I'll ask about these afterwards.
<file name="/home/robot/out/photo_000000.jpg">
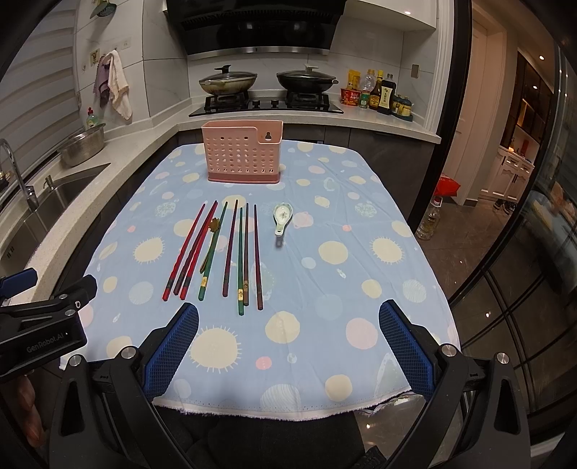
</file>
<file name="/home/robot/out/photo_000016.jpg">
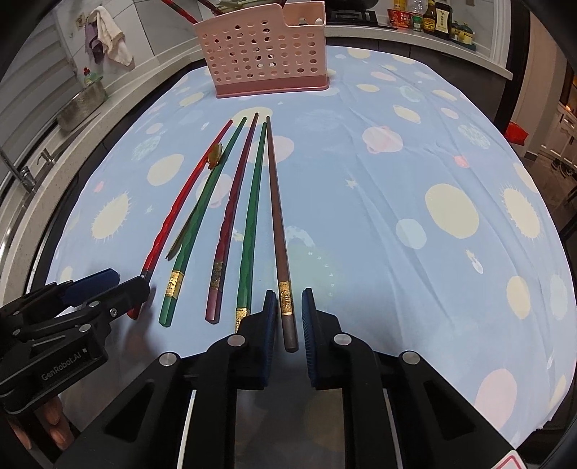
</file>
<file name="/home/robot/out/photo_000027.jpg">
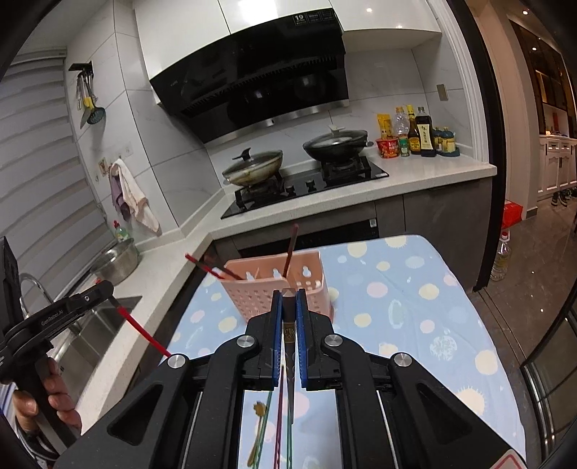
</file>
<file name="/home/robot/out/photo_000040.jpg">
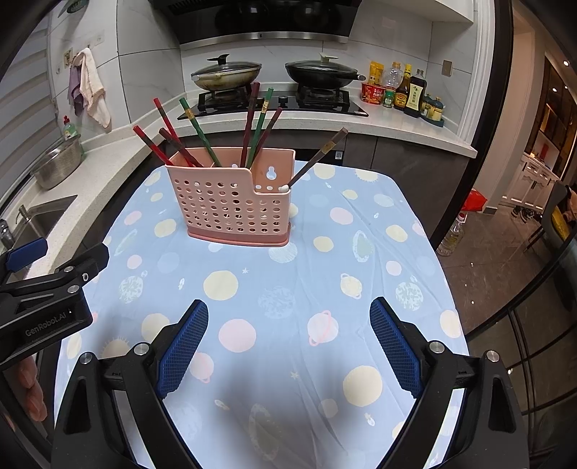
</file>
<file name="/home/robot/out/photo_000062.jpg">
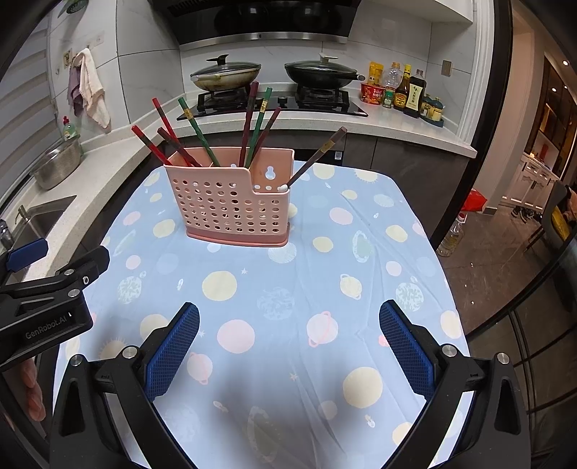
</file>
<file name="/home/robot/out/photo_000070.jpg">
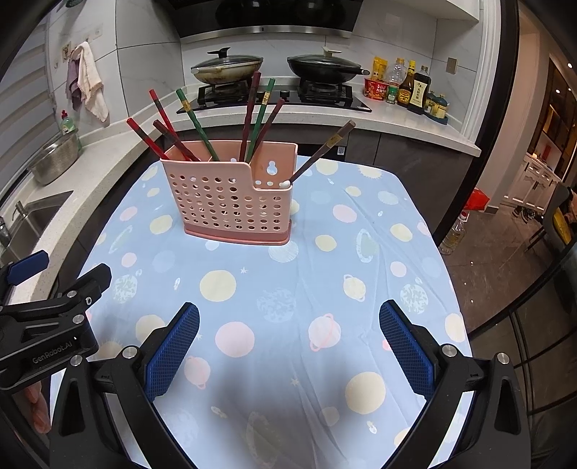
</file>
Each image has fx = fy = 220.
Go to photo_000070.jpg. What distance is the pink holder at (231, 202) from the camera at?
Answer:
Around 29.4 cm.
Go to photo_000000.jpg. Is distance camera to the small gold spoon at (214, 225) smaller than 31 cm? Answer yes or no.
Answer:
no
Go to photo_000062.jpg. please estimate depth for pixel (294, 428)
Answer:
Somewhere near 18.7 cm.
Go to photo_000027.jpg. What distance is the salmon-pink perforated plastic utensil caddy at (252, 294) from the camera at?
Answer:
The salmon-pink perforated plastic utensil caddy at (252, 294) sits about 38.6 cm away.
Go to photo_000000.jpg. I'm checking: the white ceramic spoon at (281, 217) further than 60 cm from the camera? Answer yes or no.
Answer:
no
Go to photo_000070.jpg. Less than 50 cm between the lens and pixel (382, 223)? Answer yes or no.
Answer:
yes
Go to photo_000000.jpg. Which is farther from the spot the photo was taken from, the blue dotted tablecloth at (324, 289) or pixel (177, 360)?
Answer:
Looks like the blue dotted tablecloth at (324, 289).
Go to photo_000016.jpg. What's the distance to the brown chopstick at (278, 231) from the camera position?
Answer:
Roughly 15.2 cm from the viewpoint.
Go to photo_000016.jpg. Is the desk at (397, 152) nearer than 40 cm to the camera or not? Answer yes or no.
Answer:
yes
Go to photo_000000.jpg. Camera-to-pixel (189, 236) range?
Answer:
Close to 39.0 cm.
